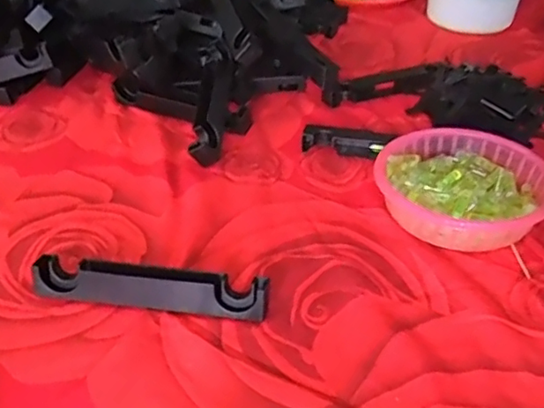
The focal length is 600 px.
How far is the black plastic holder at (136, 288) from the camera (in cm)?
50.6
